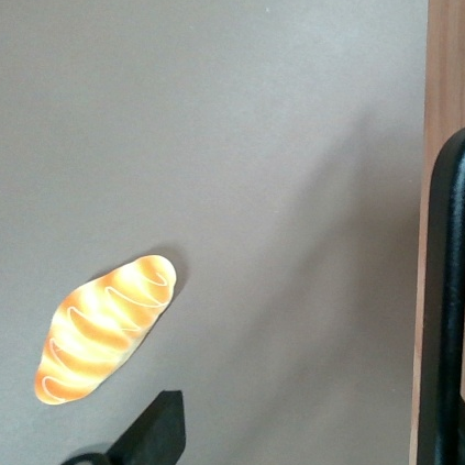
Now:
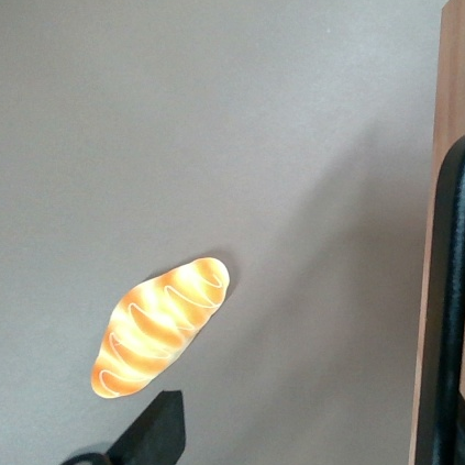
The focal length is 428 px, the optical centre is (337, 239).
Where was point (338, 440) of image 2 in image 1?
[300, 433]
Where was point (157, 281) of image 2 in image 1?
[98, 283]
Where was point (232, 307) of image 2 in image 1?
[181, 305]
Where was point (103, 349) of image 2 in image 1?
[45, 355]
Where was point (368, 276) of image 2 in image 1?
[323, 266]
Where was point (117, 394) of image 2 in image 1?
[62, 400]
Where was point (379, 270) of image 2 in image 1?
[335, 260]
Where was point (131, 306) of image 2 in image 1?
[70, 309]
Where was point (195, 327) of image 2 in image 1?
[141, 327]
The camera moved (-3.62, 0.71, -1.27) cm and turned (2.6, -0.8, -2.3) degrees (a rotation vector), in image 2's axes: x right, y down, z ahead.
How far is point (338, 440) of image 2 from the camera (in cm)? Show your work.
In image 1: (300, 433)
Lens distortion: small
With the camera's turn undone = (300, 433) rotated by (-2.6, 0.8, 2.3) degrees = (297, 455)
Disparity in x = 297 − 338 = -41 px
Pixels from centre = 297 − 337 = -40 px
Depth = (focal length × move right − pixels from centre × move ahead) ÷ disparity = (428 × (-3.62) − (-40) × (-1.27)) ÷ (-41) = (-1549.36 − 50.8) ÷ (-41) = -1600.16 ÷ (-41) = 39.0 cm
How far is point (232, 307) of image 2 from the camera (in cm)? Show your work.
In image 1: (181, 305)
Lens distortion: small
With the camera's turn undone = (181, 305) rotated by (-2.6, 0.8, 2.3) degrees = (184, 318)
Disparity in x = 184 − 232 = -48 px
Pixels from centre = 184 − 337 = -153 px
Depth = (focal length × move right − pixels from centre × move ahead) ÷ disparity = (428 × (-3.62) − (-153) × (-1.27)) ÷ (-48) = (-1549.36 − 194.31) ÷ (-48) = -1743.67 ÷ (-48) = 36.3 cm
